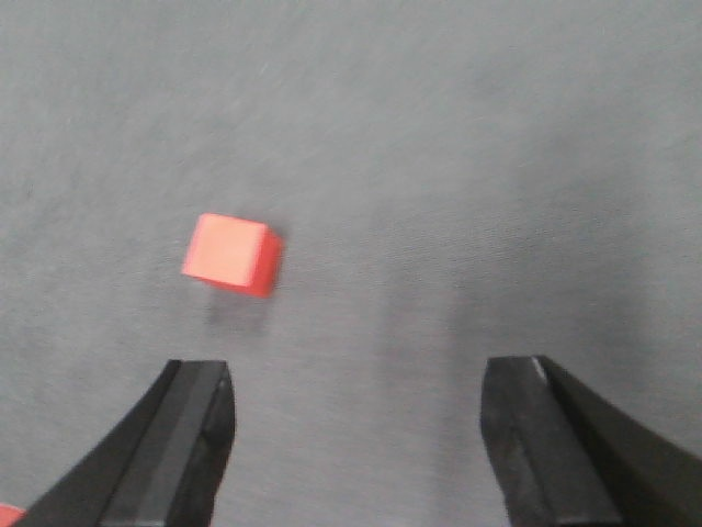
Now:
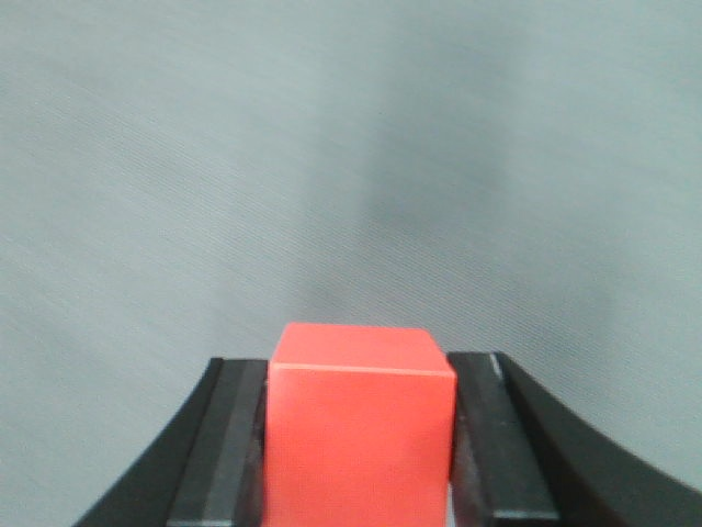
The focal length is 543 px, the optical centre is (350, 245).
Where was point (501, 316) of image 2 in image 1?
[597, 301]
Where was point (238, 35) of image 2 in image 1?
[365, 104]
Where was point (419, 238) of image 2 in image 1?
[516, 240]
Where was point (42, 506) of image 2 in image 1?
hidden
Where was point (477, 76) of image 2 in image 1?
[555, 111]
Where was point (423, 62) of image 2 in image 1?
[509, 105]
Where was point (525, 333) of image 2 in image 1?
[622, 315]
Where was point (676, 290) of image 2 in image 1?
out of view
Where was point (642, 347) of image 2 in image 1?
out of view
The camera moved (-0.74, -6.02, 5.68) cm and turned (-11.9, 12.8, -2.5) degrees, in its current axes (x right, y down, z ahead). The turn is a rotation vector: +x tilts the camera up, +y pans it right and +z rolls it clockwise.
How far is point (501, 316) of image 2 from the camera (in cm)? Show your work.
Same point in image 1: (597, 301)
Lens distortion: small
With the camera's turn undone = (597, 301) rotated by (11.9, -12.8, 2.5) degrees = (461, 195)
Disparity in y = 195 - 316 = -121 px
Pixels from centre = 195 - 245 = -50 px
Depth = (focal length · move down - pixels from centre · move ahead) / disparity = (543 · (-6.02) - (-50) · 5.68) / (-121) = (-3268.86 - (-284)) / (-121) = -2984.86 / (-121) = 24.7 cm
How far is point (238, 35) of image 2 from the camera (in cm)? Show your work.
Same point in image 1: (365, 104)
Lens distortion: small
With the camera's turn undone = (365, 104) rotated by (11.9, -12.8, 2.5) degrees = (248, -32)
Disparity in y = -32 - 35 = -67 px
Pixels from centre = -32 - 245 = -277 px
Depth = (focal length · move down - pixels from centre · move ahead) / disparity = (543 · (-6.02) - (-277) · 5.68) / (-67) = (-3268.86 - (-1573.36)) / (-67) = -1695.5 / (-67) = 25.3 cm
